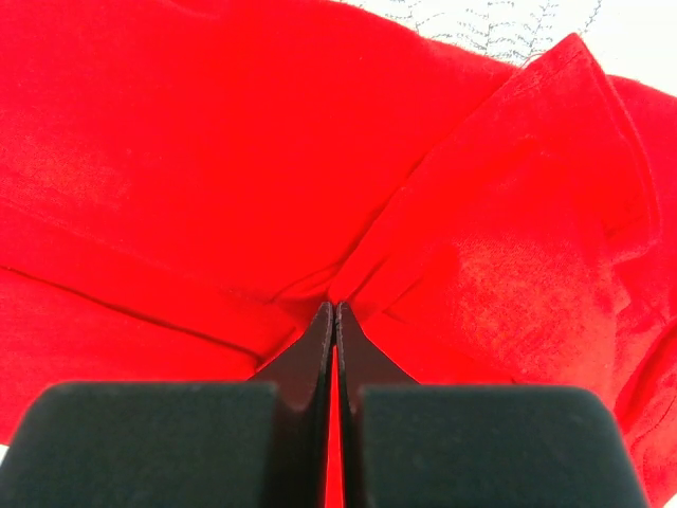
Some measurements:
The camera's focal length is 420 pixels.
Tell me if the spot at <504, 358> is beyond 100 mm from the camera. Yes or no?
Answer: yes
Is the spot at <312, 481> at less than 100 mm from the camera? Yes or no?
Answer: yes
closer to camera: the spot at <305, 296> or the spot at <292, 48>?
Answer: Pretty sure it's the spot at <292, 48>.
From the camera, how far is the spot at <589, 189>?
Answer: The spot at <589, 189> sits about 155 mm away.
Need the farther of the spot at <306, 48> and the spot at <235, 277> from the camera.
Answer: It's the spot at <235, 277>.
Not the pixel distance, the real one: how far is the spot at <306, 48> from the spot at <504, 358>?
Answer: Around 134 mm, point to point.
